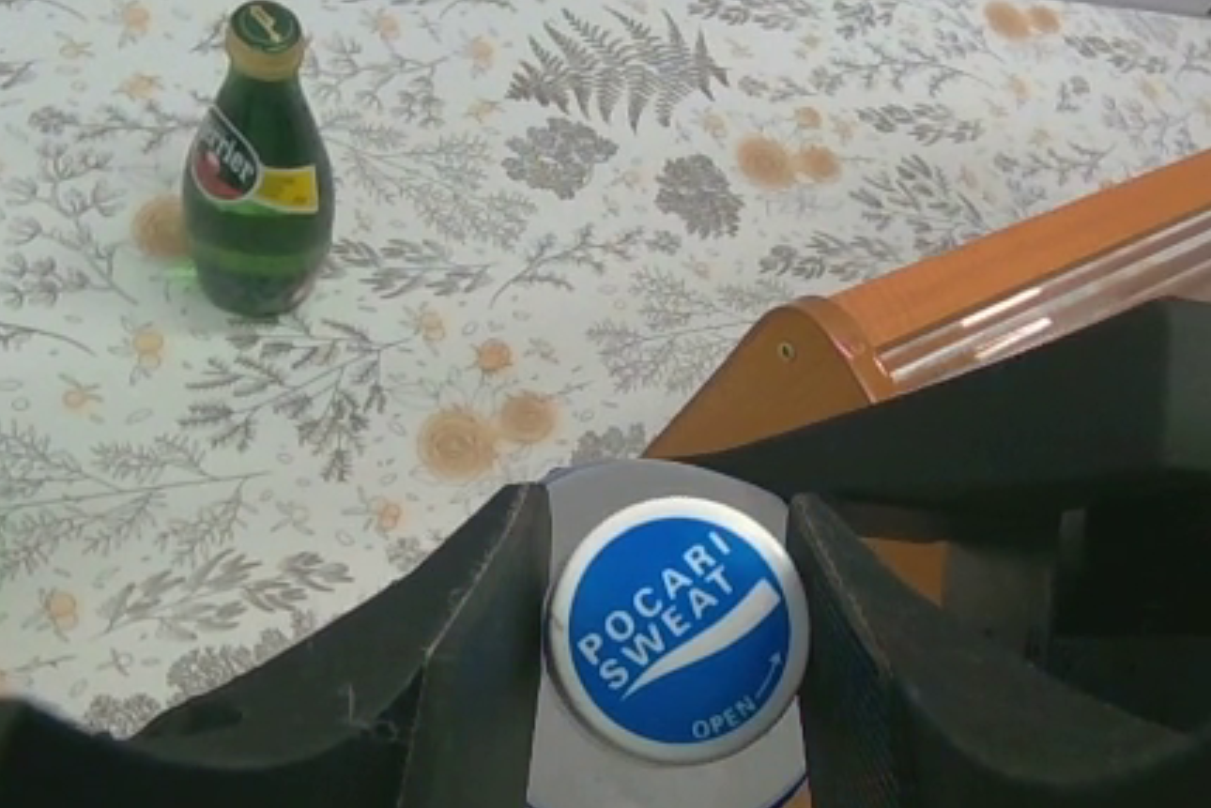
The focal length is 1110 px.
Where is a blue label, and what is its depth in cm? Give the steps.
Location: (677, 620)
Endpoints: (680, 519), (680, 741)
Span in the image = 741 - 519 = 222 px
Actual span: about 2.5 cm
Distance = focal length * actual span / span in the image = 1110 * 2.5 / 222 = 12.5 cm
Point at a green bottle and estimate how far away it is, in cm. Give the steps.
Location: (257, 198)
Endpoints: (187, 167), (323, 150)
Span in the image = sqrt((323 - 187)^2 + (167 - 150)^2) = 137 px
Actual span: about 5.8 cm
Distance = focal length * actual span / span in the image = 1110 * 5.8 / 137 = 47.0 cm
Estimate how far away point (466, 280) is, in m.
0.610
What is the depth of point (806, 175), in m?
0.729
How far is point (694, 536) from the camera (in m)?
0.128
